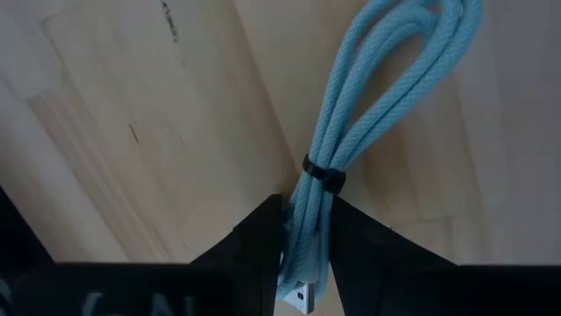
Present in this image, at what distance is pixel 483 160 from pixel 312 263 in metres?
0.058

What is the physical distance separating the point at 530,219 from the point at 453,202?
0.021m

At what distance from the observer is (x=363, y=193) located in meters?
0.086

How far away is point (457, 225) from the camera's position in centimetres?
8.3

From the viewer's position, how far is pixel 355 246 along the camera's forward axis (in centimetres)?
7.5

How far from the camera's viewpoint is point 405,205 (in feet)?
0.277

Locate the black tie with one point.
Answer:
(324, 174)

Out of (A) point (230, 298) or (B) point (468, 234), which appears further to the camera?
(B) point (468, 234)

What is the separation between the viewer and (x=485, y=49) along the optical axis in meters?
0.067

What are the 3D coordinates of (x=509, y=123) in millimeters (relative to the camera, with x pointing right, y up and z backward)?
(57, 9, -70)

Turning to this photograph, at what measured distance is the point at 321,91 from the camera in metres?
0.085

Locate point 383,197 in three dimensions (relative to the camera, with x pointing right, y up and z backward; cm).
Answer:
(3.0, -1.1, -8.5)

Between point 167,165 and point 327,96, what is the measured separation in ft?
0.195

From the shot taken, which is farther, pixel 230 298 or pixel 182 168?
pixel 182 168

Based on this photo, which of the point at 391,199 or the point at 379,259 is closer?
the point at 379,259

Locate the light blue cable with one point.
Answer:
(351,114)

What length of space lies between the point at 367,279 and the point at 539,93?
59 mm

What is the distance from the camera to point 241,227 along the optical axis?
0.076 metres

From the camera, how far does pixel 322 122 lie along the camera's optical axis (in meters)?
0.085
